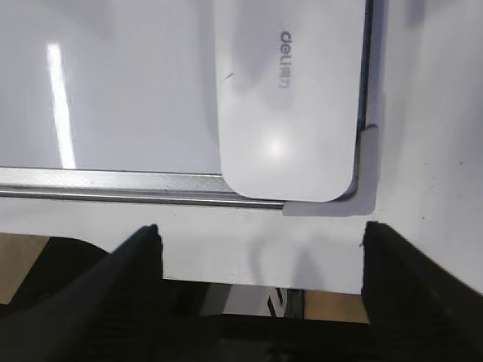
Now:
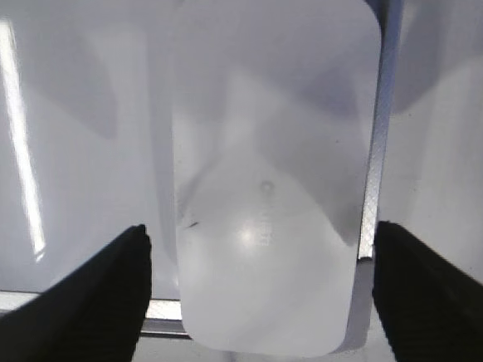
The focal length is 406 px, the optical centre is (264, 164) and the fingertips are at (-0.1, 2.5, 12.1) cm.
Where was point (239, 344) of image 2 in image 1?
[266, 187]
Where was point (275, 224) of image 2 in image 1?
[292, 70]
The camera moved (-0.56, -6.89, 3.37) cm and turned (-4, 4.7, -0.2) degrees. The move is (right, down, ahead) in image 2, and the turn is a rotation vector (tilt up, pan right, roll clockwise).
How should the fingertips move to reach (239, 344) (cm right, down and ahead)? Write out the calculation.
Same point in image 1: (266, 187)
Lens distortion: small
Without the rotation = (266, 187) rotated by (4, -4.7, 0.2) degrees = (233, 159)
Parallax in y = 159 − 344 = -185 px
Pixels from centre = 159 − 164 = -5 px
Depth = (focal length × move down − pixels from centre × move ahead) / parallax = (406 × (-6.89) − (-5) × 3.37) / (-185) = (-2797.34 − (-16.85)) / (-185) = -2780.49 / (-185) = 15.0 cm
Right of the camera = (x − centre x) × depth / focal length = (239 − 264) × 15.0 / 406 = -0.9 cm
Down from the camera = (y − centre y) × depth / focal length = (344 − 164) × 15.0 / 406 = 6.7 cm
From the fingertips = (right, down, depth) − fingertips = (-0.9, 6.7, 15.0) − (-0.1, 2.5, 12.1) = (-0.8, 4.2, 2.9) cm
Would closing now pinch that exact spot? no
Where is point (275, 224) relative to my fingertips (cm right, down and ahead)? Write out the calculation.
Same point in image 1: (292, 70)
Lens distortion: small
Without the rotation = (292, 70) rotated by (4, -4.7, 0.2) degrees = (259, 40)
Parallax in y = 40 − 224 = -184 px
Pixels from centre = 40 − 164 = -124 px
Depth = (focal length × move down − pixels from centre × move ahead) / parallax = (406 × (-6.89) − (-124) × 3.37) / (-184) = (-2797.34 − (-417.88)) / (-184) = -2379.46 / (-184) = 12.9 cm
Right of the camera = (x − centre x) × depth / focal length = (275 − 264) × 12.9 / 406 = 0.3 cm
Down from the camera = (y − centre y) × depth / focal length = (224 − 164) × 12.9 / 406 = 1.9 cm
From the fingertips = (right, down, depth) − fingertips = (0.3, 1.9, 12.9) − (-0.1, 2.5, 12.1) = (0.4, -0.6, 0.8) cm
Would closing now pinch that exact spot? maybe
